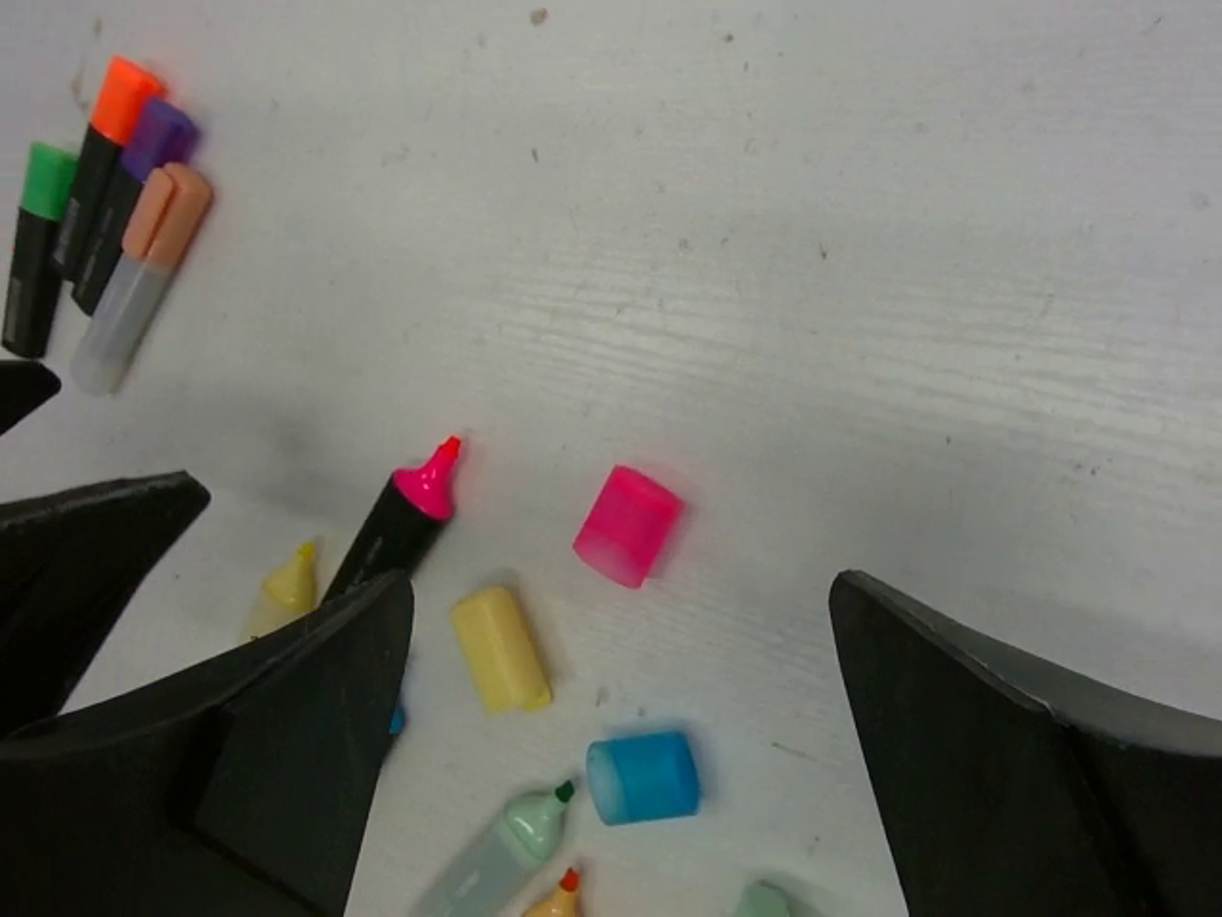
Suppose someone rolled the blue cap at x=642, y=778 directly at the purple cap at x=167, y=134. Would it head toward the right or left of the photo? Left
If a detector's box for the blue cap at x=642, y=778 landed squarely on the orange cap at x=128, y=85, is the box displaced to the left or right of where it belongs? Left
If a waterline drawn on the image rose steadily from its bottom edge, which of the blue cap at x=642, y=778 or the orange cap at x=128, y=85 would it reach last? The orange cap
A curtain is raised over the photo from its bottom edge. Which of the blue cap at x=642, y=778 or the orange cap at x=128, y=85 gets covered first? The blue cap
